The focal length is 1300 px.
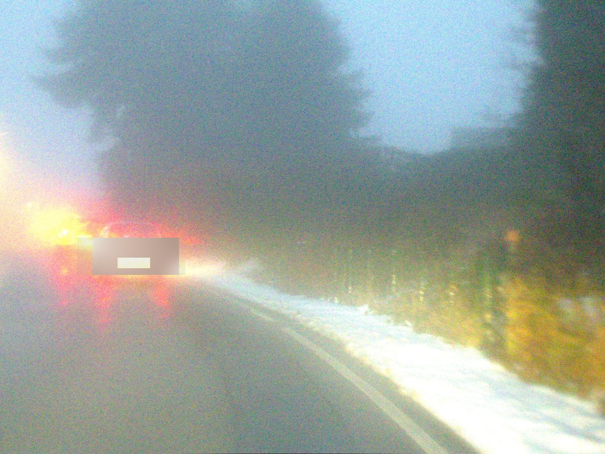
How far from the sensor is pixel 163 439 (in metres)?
8.61

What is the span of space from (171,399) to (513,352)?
353 centimetres

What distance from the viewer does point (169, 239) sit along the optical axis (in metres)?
28.7

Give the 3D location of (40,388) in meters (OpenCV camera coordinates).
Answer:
(-2.24, 1.37, 11.06)

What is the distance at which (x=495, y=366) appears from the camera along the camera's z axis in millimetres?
12295

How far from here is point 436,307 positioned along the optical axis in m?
15.9

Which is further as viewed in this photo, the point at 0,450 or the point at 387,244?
the point at 387,244

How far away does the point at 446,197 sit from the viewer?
2337cm

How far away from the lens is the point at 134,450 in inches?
323

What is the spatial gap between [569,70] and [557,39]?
16.5 inches

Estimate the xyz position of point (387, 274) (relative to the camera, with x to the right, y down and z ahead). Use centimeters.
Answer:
(149, 82, 2268)

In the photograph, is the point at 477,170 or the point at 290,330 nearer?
the point at 290,330

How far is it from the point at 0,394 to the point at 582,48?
6844 millimetres

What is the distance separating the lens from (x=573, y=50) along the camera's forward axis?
14092mm

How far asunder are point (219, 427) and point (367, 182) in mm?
23730

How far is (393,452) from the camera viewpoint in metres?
8.18

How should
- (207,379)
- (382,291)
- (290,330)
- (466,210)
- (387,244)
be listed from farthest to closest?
(387,244) > (466,210) > (382,291) > (290,330) > (207,379)

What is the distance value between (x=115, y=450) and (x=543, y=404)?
11.9ft

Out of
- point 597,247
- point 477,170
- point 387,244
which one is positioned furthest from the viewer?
point 477,170

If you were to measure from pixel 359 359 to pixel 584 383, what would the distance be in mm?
3471

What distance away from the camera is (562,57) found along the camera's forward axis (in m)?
13.3

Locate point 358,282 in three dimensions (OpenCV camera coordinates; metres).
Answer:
(0.93, 0.91, 21.59)

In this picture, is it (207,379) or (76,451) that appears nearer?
(76,451)
